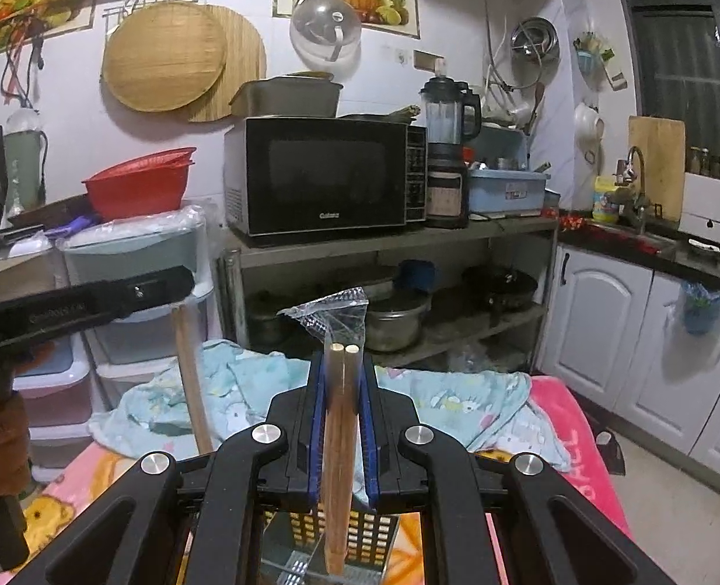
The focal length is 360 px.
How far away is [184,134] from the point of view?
892 mm

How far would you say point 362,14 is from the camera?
1.005 m

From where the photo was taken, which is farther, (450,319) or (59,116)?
(450,319)

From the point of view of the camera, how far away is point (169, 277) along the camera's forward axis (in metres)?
0.177

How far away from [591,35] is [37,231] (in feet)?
7.295

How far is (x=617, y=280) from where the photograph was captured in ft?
3.435

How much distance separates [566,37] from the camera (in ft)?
3.711

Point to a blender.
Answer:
(446, 124)

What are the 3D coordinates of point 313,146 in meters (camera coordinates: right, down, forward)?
(-0.100, -0.316, 0.730)

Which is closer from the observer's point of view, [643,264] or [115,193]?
[115,193]

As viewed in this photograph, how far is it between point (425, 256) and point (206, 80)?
1030 mm

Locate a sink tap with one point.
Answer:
(633, 167)

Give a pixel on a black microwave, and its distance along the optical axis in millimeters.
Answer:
(323, 175), 762 millimeters

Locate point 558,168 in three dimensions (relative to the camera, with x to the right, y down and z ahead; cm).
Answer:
(93.6, -56.3, 142.3)

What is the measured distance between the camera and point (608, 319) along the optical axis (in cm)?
110.0

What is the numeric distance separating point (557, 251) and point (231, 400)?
1.268m

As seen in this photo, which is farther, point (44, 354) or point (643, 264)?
point (643, 264)

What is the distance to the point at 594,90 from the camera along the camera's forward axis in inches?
51.49

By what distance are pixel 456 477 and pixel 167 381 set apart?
0.664 metres

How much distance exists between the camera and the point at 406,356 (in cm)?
103.2
